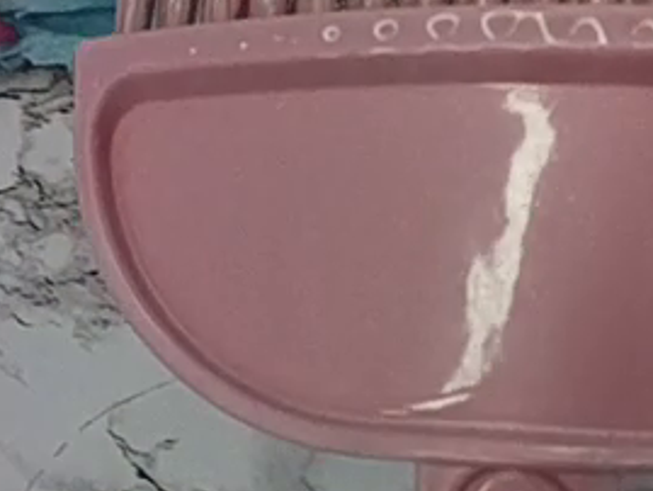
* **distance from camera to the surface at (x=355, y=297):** 9.5 cm.
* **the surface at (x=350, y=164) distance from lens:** 9.7 cm.
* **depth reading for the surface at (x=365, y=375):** 9.3 cm.
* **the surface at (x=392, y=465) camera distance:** 17.3 cm.
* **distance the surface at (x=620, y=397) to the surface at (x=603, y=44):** 3.8 cm.
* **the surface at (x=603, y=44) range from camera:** 8.6 cm.
